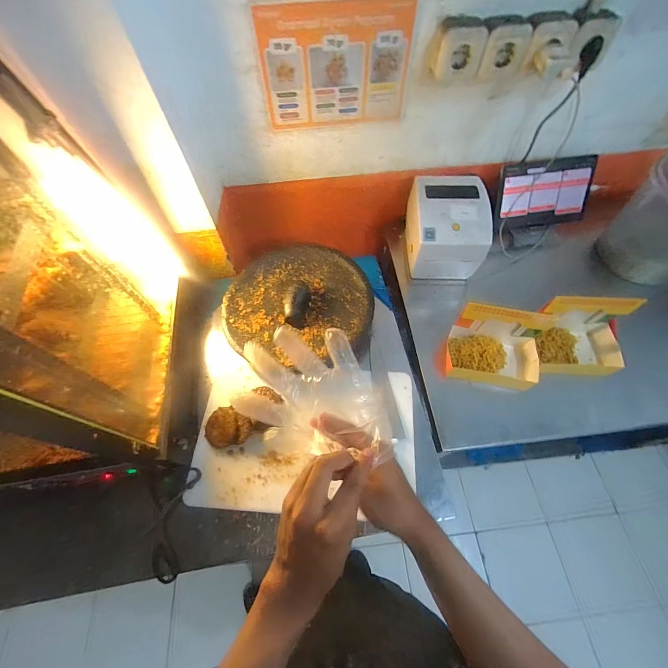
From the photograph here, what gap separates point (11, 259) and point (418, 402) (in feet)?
2.23

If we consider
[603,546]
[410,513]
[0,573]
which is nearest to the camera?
[410,513]

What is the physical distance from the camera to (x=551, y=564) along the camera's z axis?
1249 millimetres

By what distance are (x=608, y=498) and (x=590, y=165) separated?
1.28 meters

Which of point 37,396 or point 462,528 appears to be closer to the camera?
point 37,396

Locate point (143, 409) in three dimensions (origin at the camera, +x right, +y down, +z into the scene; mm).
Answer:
(-332, 132, 565)

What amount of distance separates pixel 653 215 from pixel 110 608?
80.50 inches

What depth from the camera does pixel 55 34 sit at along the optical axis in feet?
1.45

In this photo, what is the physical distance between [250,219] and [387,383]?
563mm

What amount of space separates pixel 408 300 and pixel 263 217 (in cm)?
46.8

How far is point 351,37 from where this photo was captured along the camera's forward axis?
0.59 m

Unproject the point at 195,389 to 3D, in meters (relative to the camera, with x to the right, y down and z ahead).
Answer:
(-0.308, 0.124, 0.723)

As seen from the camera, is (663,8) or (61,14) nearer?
(61,14)

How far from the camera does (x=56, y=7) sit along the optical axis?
1.363ft

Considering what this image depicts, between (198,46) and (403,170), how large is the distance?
49.4 cm

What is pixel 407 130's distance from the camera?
29.11 inches

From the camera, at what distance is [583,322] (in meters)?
0.75

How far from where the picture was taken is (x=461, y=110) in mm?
706

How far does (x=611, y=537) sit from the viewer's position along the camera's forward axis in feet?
4.56

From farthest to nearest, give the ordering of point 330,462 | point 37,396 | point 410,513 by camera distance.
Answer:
1. point 37,396
2. point 410,513
3. point 330,462

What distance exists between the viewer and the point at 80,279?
0.42 metres

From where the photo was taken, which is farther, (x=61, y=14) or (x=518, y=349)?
(x=518, y=349)

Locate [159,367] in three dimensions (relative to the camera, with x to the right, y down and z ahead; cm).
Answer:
(-33.5, 6.4, 62.1)
